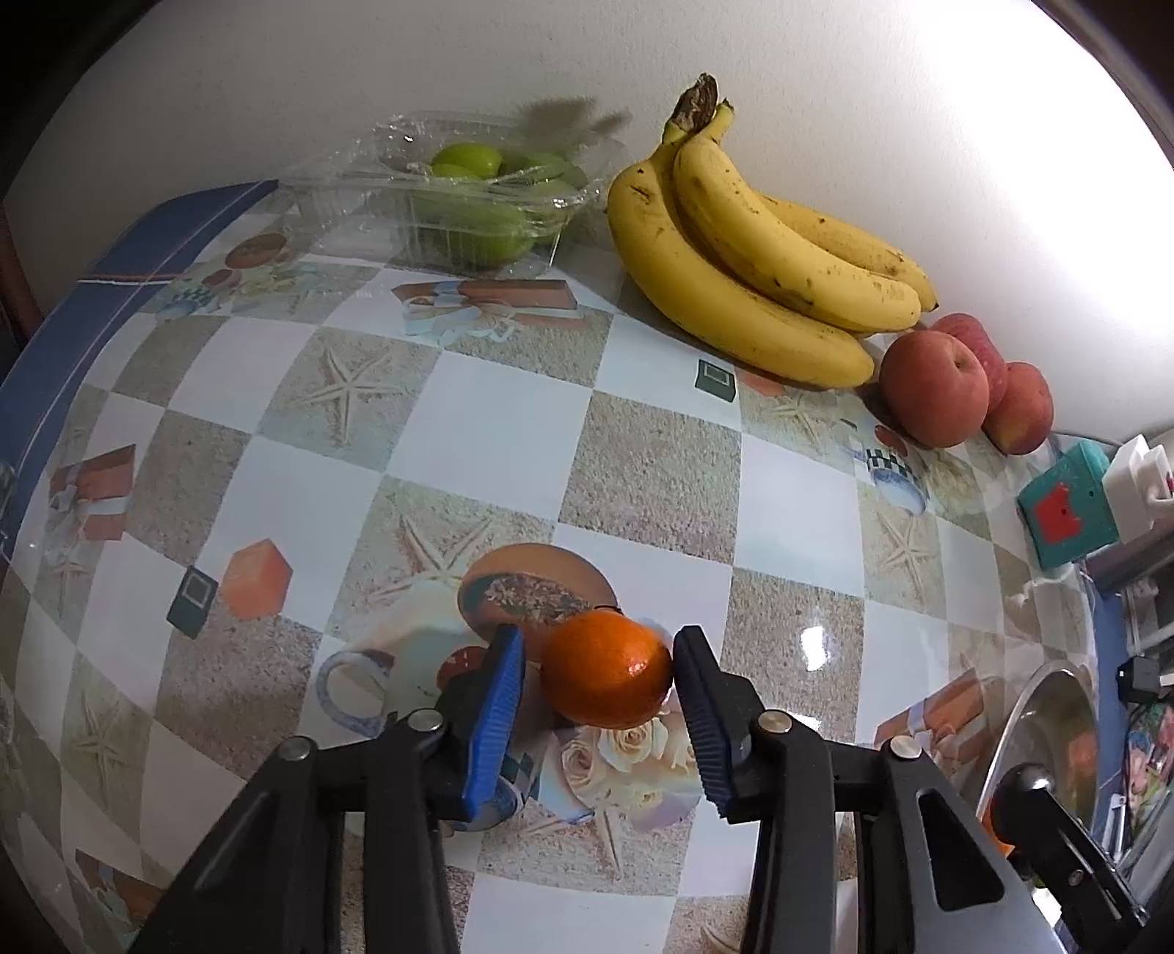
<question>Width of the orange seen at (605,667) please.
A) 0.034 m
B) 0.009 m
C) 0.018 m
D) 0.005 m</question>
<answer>A) 0.034 m</answer>
